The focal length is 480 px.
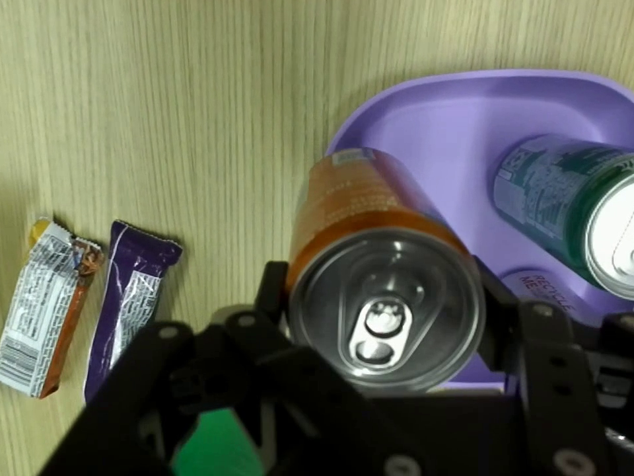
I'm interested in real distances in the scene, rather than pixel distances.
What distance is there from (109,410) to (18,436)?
0.353m

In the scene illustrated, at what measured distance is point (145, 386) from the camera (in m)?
0.095

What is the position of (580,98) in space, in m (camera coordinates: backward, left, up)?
(-0.276, -0.143, 0.076)

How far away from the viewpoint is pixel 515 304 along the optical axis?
0.435ft

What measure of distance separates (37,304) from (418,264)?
26.3 centimetres

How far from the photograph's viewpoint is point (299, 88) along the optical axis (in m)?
0.276

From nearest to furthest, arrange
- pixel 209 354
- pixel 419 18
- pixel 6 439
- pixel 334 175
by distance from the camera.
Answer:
1. pixel 209 354
2. pixel 334 175
3. pixel 419 18
4. pixel 6 439

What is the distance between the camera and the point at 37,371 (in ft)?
1.018

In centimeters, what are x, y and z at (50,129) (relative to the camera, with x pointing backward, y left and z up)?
(-28.4, 16.2, 6.6)

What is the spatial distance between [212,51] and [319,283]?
0.608ft

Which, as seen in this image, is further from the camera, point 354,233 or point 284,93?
point 284,93

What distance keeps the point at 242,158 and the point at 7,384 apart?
8.79 inches

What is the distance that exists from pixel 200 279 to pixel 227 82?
0.417 ft

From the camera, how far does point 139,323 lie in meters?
0.305

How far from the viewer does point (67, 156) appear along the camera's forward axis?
289 mm

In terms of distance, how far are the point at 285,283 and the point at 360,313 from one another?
0.024m

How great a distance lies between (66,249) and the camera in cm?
30.2

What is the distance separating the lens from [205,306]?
323 mm

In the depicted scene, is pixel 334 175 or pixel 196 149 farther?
pixel 196 149

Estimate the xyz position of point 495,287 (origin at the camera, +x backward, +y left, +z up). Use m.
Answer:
(-0.142, -0.050, -0.014)

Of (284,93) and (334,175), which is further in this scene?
(284,93)

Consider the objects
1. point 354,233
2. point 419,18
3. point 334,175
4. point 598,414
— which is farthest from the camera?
point 419,18

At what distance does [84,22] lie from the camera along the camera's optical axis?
0.867ft
